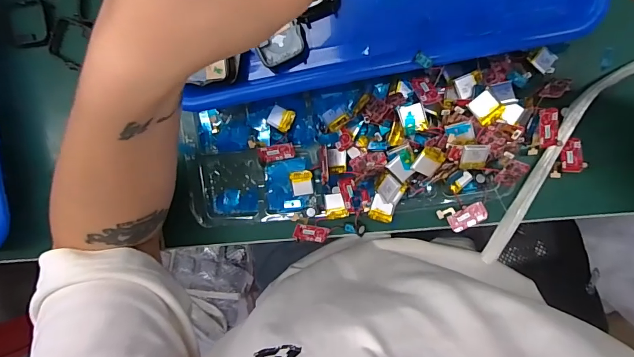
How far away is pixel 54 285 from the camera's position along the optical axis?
0.850 feet

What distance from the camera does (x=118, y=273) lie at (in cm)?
25.8

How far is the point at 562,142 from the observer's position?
0.287m

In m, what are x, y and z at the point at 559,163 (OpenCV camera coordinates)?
(0.189, -0.012, 0.292)

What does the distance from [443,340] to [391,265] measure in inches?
4.90

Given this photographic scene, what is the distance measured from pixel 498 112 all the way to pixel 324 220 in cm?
15.5

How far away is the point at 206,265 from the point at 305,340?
2.353 ft

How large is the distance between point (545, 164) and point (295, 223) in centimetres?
20.2

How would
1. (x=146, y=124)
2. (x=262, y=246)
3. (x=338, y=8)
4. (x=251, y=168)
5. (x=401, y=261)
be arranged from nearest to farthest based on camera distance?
(x=146, y=124)
(x=338, y=8)
(x=251, y=168)
(x=401, y=261)
(x=262, y=246)

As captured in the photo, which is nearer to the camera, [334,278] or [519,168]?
[519,168]

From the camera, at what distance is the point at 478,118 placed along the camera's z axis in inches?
10.64

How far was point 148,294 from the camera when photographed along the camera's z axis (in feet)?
0.846

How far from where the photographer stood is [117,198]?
0.234 meters

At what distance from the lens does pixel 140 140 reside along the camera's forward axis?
20.0cm

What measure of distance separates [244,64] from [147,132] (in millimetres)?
136

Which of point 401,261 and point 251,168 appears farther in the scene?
point 401,261

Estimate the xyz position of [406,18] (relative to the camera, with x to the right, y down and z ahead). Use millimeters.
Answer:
(70, -122, 298)

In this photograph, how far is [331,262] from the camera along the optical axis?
39.5 centimetres

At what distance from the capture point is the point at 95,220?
24.6cm

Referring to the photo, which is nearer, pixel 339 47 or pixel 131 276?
pixel 131 276

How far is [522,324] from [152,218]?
261mm

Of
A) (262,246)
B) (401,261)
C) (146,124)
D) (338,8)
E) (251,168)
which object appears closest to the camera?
(146,124)

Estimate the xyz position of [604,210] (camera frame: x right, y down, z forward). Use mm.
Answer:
(246, 27, 318)
